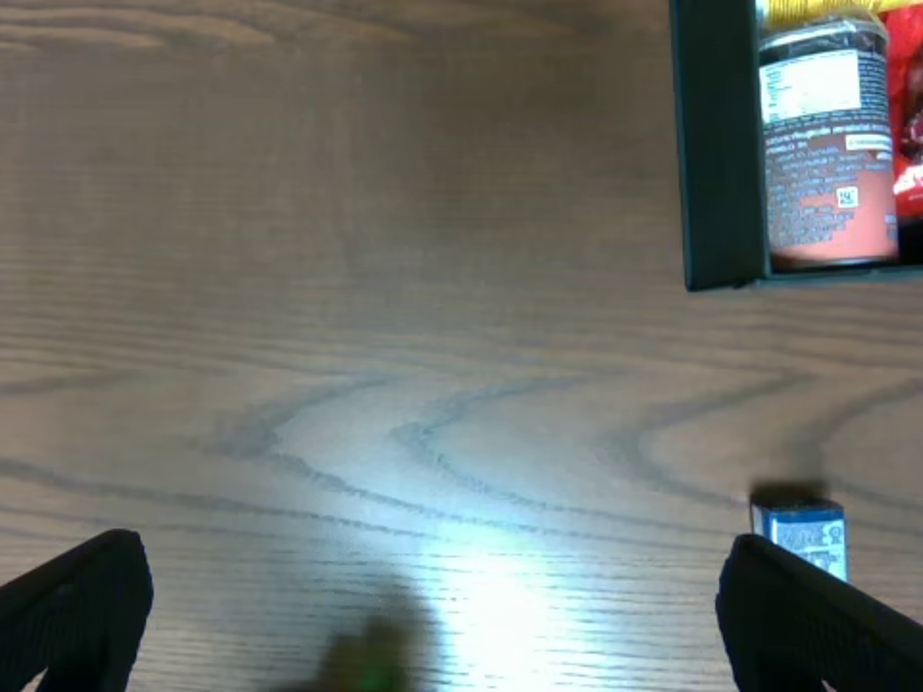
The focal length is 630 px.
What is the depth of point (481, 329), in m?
0.339
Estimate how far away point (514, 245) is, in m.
0.335
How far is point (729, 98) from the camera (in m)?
0.280
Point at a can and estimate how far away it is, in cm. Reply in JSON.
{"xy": [831, 204], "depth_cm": 26.1}
